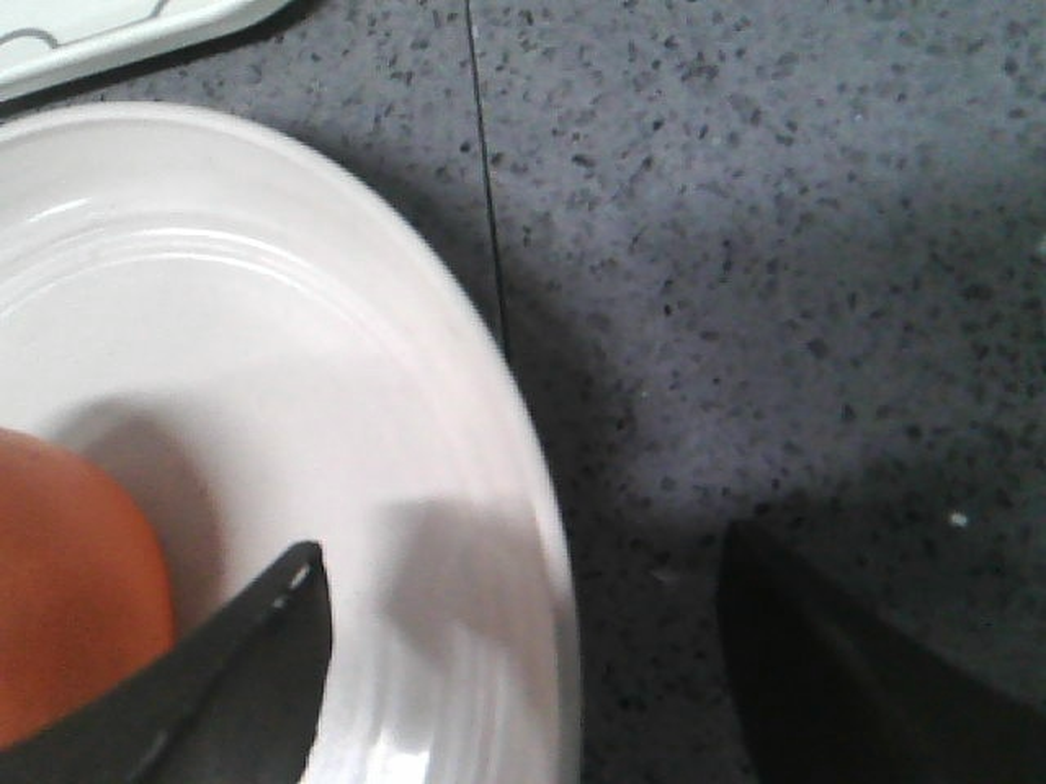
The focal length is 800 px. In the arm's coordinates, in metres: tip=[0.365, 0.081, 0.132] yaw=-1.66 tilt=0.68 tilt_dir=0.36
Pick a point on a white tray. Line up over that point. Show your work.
White tray: at (56, 41)
Where the gripper would land: (538, 593)
Error right in the image ≈ -0.118 m
Error up in the image ≈ 0.126 m
Image right, in the arm's axes = (cos(yaw), sin(yaw)) = (cos(-1.66), sin(-1.66)) = (-0.089, -0.996)
Image up, in the arm's axes = (-sin(yaw), cos(yaw)) = (0.996, -0.089)
Move = error right × image right + error up × image up = -0.118 × (-0.089, -0.996) + 0.126 × (0.996, -0.089) = (0.136, 0.106) m
Goal = tip + move = (0.365, 0.081) + (0.136, 0.106) = (0.501, 0.187) m
Distance to move = √(0.136² + 0.106²) = 0.172 m
Lined up already (within 0.02 m)? 0.172 ≥ 0.02, so no
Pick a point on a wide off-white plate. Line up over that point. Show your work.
Wide off-white plate: at (231, 327)
Where the gripper would land: (538, 593)
Error right in the image ≈ -0.067 m
Error up in the image ≈ 0.051 m
Image right, in the arm's axes = (cos(yaw), sin(yaw)) = (cos(-1.66), sin(-1.66)) = (-0.089, -0.996)
Image up, in the arm's axes = (-sin(yaw), cos(yaw)) = (0.996, -0.089)
Move = error right × image right + error up × image up = -0.067 × (-0.089, -0.996) + 0.051 × (0.996, -0.089) = (0.057, 0.062) m
Goal = tip + move = (0.365, 0.081) + (0.057, 0.062) = (0.422, 0.143) m
Distance to move = √(0.057² + 0.062²) = 0.084 m
Lined up already (within 0.02 m)? 0.084 ≥ 0.02, so no
